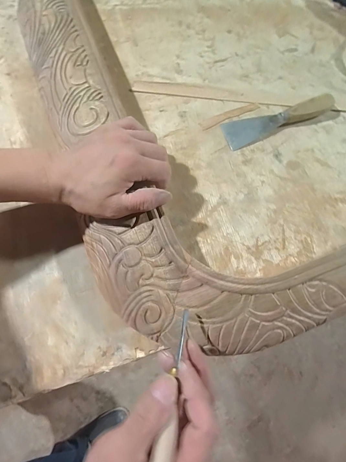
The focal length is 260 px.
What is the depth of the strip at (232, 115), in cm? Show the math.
Opposite edges: (201, 127), (258, 104)
Real span across the view: about 9.0 cm
Apparent span = sqrt((258 - 201)^2 + (127 - 104)^2) = 61 px
Depth = focal length * real span / apparent span = 260 * 9.0 / 61 = 38.4 cm
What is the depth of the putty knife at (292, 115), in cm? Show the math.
Opposite edges: (224, 138), (335, 101)
Real span across the view: about 16.6 cm
Apparent span = sqrt((335 - 224)^2 + (138 - 101)^2) = 117 px
Depth = focal length * real span / apparent span = 260 * 16.6 / 117 = 36.9 cm
